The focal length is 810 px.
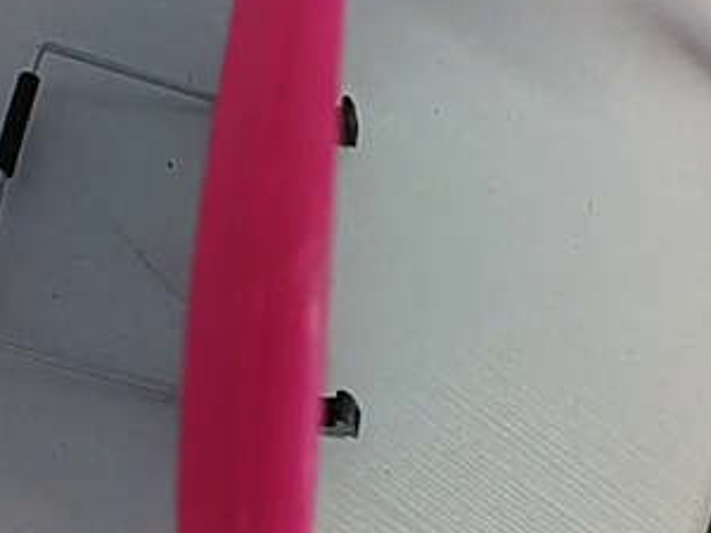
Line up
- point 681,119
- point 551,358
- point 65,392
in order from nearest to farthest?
point 65,392 < point 551,358 < point 681,119

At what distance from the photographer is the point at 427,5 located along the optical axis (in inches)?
19.83

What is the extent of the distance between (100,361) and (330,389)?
103mm

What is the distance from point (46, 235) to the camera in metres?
0.341

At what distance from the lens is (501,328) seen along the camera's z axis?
0.414 meters

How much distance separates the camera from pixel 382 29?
1.568 feet

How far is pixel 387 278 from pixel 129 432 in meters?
0.149

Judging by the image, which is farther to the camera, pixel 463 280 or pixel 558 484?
pixel 463 280

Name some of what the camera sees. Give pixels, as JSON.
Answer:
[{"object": "wire stand", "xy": [15, 119]}]

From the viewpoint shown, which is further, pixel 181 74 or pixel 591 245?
pixel 591 245

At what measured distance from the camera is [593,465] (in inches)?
15.65

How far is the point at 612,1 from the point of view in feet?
1.947

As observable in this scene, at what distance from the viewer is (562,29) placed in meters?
0.551

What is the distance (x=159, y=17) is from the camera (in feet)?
1.373

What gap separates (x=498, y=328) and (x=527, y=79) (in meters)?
0.184

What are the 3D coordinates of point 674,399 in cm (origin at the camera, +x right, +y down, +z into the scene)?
(18.2, 7.9, 43.7)

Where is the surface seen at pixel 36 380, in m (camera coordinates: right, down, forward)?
(-0.130, 0.049, 0.313)

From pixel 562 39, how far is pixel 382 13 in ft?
0.474
